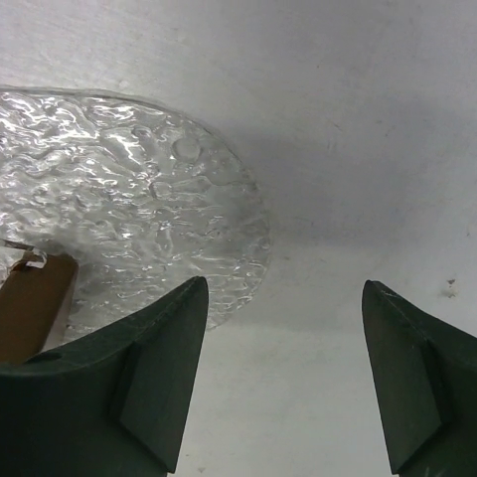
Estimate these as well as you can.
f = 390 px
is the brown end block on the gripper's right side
no
